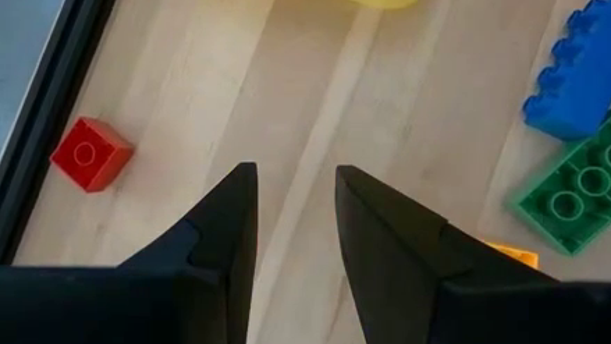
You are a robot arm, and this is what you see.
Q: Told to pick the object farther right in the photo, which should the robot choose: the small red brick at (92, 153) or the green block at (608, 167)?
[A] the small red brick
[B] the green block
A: [B]
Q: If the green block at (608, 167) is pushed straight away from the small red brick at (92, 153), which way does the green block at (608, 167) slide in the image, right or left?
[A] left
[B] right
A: [B]
